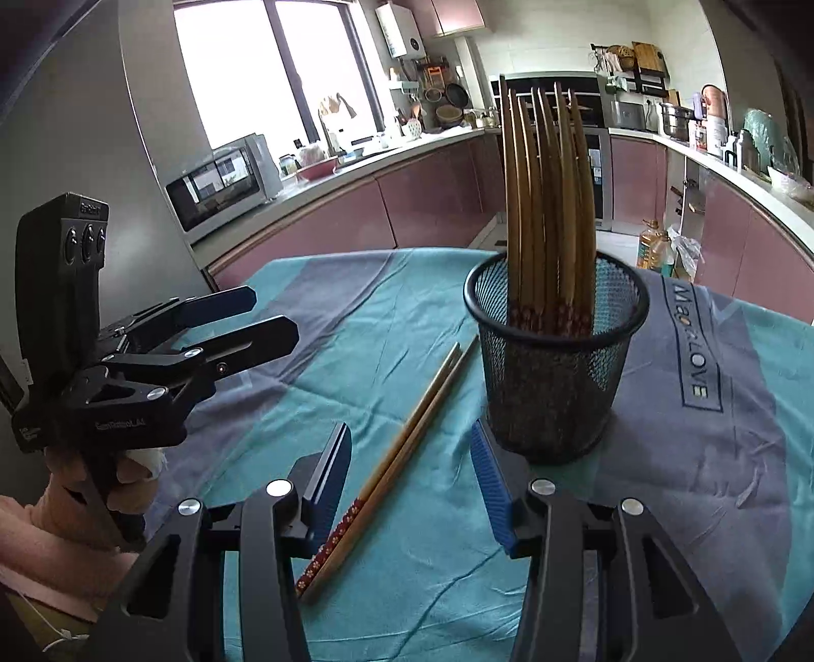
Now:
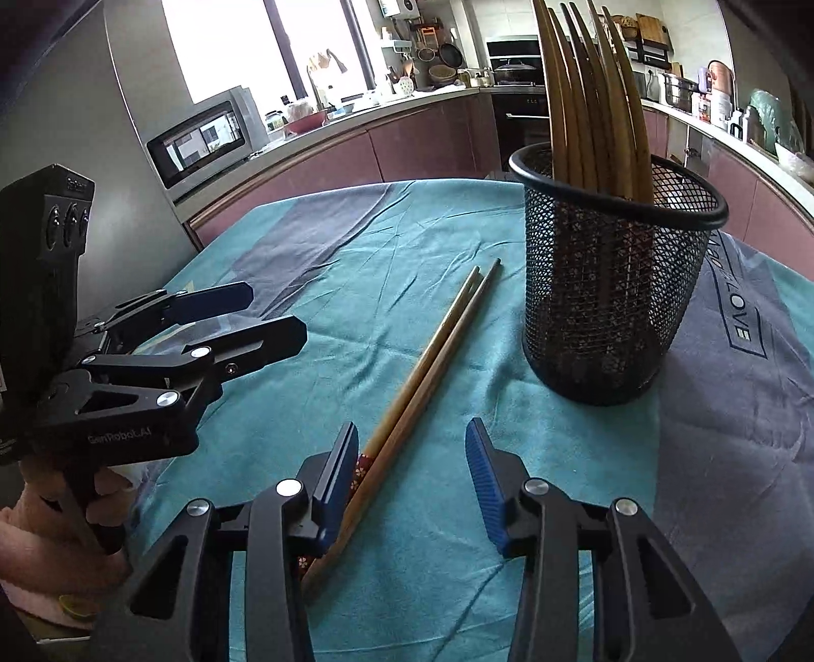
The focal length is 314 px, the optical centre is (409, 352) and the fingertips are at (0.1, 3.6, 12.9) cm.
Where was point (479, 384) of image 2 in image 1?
[448, 447]
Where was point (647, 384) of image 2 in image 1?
[588, 448]
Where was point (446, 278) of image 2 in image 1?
[432, 353]
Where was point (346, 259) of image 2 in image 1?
[350, 329]
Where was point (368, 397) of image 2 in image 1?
[364, 455]
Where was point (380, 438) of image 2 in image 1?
[371, 485]
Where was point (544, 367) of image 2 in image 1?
[499, 435]
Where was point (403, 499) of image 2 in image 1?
[386, 530]
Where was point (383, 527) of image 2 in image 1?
[370, 550]
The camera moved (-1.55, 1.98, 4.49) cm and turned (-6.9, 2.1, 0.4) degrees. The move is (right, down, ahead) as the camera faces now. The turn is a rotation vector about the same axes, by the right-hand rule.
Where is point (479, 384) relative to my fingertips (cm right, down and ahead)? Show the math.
Match in image 1: (448, 447)
Lens distortion: small
With the camera's turn undone = (448, 447) rotated by (6.9, -2.1, -0.4) degrees = (436, 406)
Parallax in x = 436 - 479 = -43 px
Pixels from centre = 436 - 409 = 27 px
Depth = (focal length * move right - pixels from centre * move ahead) / parallax = (314 * (-1.55) - 27 * 4.49) / (-43) = (-486.7 - 121.23) / (-43) = -607.93 / (-43) = 14.1 cm
Right of the camera = (x - centre x) * depth / focal length = (479 - 409) * 14.1 / 314 = 3.1 cm
Down from the camera = (y - centre y) * depth / focal length = (384 - 352) * 14.1 / 314 = 1.4 cm
From the fingertips = (right, down, depth) - fingertips = (3.1, 1.4, 14.1) - (0.1, 3.6, 12.9) = (3.0, -2.2, 1.2) cm
Between the fingers? no
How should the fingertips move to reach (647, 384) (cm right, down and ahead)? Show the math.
Match in image 1: (588, 448)
Lens distortion: too large to triangulate
Depth by eye ~ 11.5 cm
Right of the camera ~ 11.2 cm
Down from the camera ~ 1.5 cm
From the fingertips = (right, down, depth) - fingertips = (11.2, 1.5, 11.5) - (0.1, 3.6, 12.9) = (11.1, -2.1, -1.4) cm
Between the fingers? no
